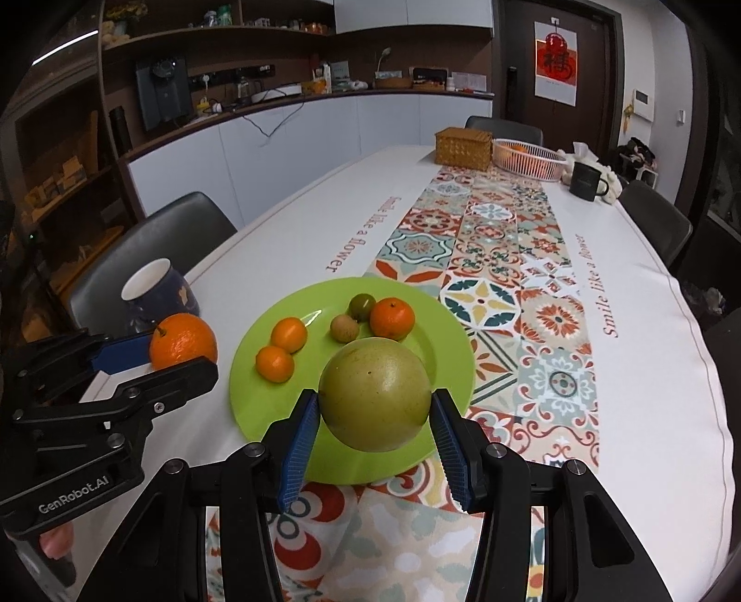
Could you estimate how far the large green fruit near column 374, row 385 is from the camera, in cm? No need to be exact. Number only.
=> 10
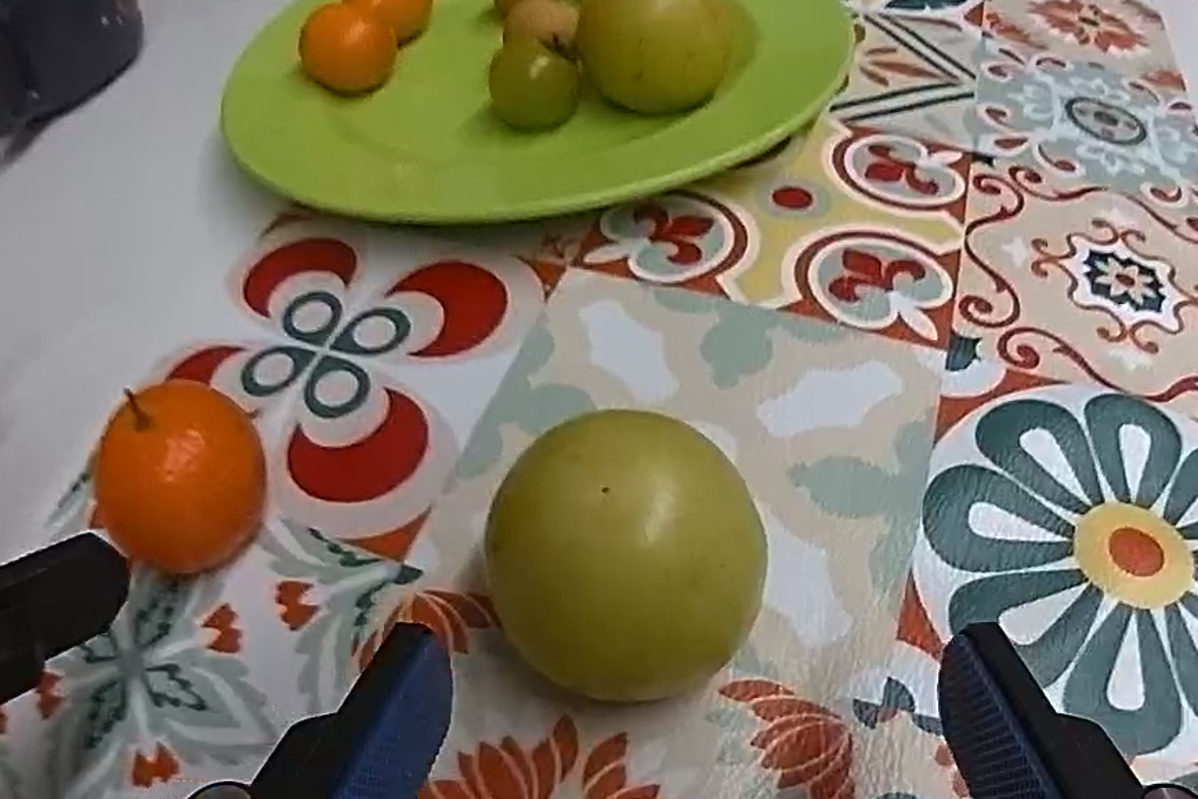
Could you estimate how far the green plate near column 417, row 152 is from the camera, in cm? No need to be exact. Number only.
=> 24
